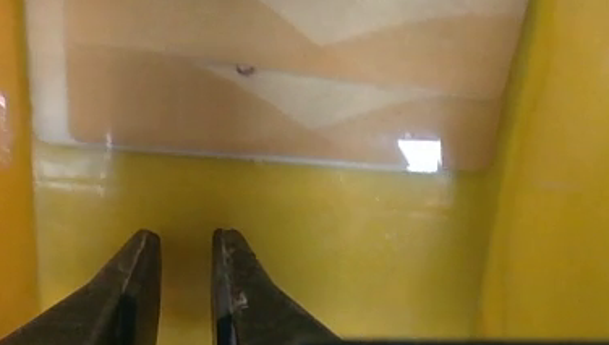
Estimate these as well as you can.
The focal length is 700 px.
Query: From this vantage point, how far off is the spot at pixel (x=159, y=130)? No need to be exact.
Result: It's roughly 14 centimetres from the lens.
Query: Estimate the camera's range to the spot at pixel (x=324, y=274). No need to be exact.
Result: Estimated at 15 centimetres.
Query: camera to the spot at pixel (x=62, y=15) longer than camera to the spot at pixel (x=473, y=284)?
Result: no
